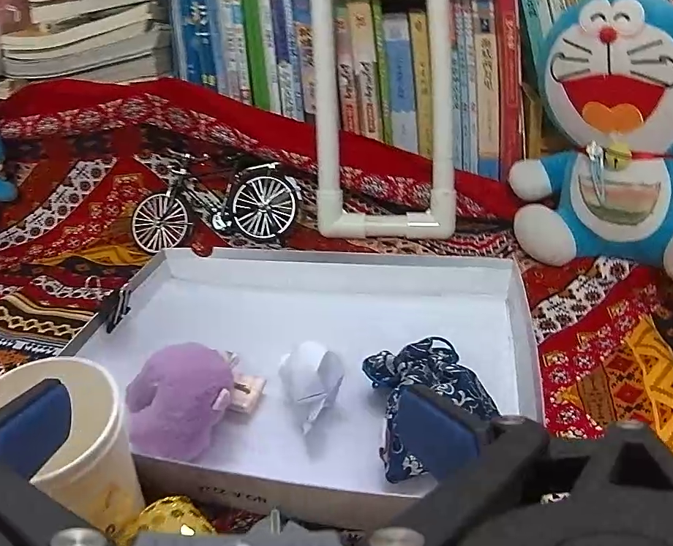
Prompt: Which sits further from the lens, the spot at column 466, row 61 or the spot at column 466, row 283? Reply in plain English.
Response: That's the spot at column 466, row 61.

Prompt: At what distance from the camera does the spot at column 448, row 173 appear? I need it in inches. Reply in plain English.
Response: 19.5 in or so.

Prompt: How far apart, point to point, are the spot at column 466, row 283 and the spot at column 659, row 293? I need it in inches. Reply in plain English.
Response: Looks like 6.9 in.

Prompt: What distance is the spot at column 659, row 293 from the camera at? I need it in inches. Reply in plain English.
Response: About 15.8 in.

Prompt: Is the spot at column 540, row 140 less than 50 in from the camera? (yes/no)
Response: yes

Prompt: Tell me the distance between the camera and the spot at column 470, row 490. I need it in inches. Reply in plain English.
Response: Close to 2.8 in.

